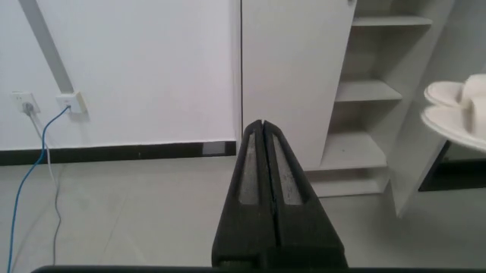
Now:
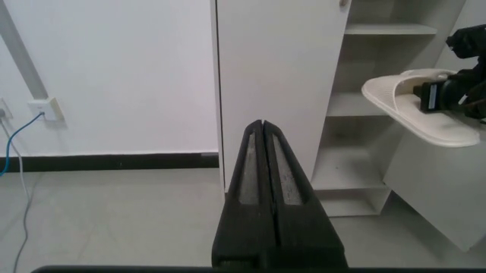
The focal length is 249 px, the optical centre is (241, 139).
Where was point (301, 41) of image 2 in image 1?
[314, 32]
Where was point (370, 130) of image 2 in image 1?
[373, 114]
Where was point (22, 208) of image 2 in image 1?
[52, 196]
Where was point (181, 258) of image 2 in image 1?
[205, 234]
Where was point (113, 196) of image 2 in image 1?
[136, 183]
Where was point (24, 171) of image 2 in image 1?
[51, 162]
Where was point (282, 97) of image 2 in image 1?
[297, 83]
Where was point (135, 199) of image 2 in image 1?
[156, 185]
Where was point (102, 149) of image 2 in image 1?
[122, 140]
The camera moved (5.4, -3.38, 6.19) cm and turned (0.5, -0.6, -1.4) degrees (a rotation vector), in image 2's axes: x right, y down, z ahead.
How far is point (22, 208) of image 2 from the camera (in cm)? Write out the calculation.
Same point in image 1: (52, 196)
Lens distortion: small
Without the rotation = (52, 196) rotated by (-0.5, 0.6, 1.4) degrees = (54, 193)
Parallax in x = 54 - 22 = 32 px
Pixels from centre = 54 - 241 = -187 px
Depth = (focal length · move right - pixels from centre · move ahead) / parallax = (249 · 5.4 - (-187) · 6.19) / 32 = (1344.6 - (-1157.53)) / 32 = 2502.13 / 32 = 78.2 cm
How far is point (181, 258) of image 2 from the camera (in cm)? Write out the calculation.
Same point in image 1: (205, 234)
Lens distortion: small
Without the rotation = (205, 234) rotated by (-0.5, 0.6, 1.4) degrees = (205, 235)
Parallax in x = 205 - 181 = 24 px
Pixels from centre = 205 - 241 = -36 px
Depth = (focal length · move right - pixels from centre · move ahead) / parallax = (249 · 5.4 - (-36) · 6.19) / 24 = (1344.6 - (-222.84)) / 24 = 1567.44 / 24 = 65.3 cm
